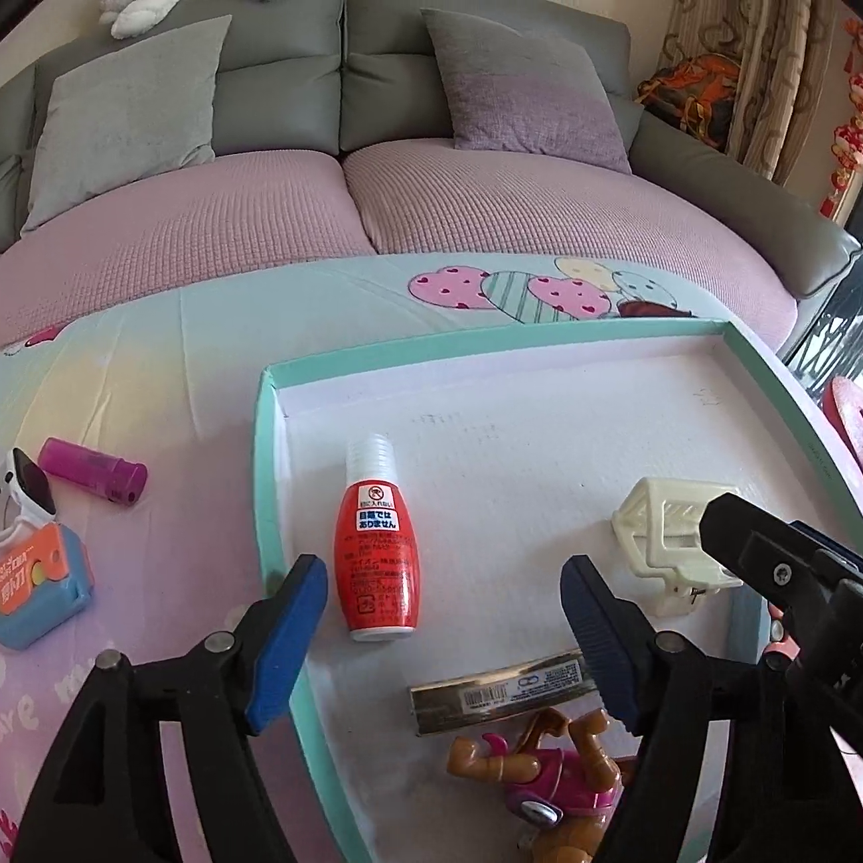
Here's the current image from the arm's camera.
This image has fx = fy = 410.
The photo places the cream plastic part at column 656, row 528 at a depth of 13.1 cm.
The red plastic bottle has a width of 2.6 cm.
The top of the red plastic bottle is 1.9 cm above the table.
